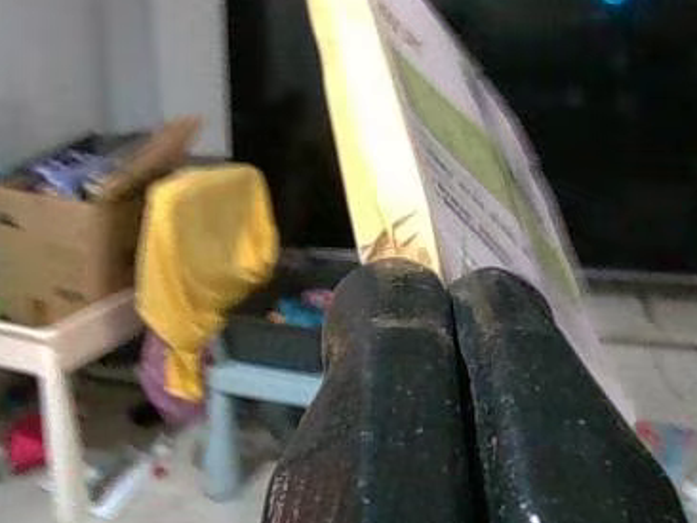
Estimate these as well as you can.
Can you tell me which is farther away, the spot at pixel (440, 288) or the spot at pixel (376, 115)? spot at pixel (376, 115)
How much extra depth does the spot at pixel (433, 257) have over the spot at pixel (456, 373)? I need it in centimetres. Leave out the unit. 2.7
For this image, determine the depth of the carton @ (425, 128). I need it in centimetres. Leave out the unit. 12.2
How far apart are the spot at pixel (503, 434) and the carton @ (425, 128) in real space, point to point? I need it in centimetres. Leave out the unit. 6.8
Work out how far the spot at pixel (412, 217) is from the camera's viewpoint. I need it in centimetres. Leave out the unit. 10.8
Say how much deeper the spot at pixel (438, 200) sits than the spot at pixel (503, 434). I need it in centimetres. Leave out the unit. 4.7
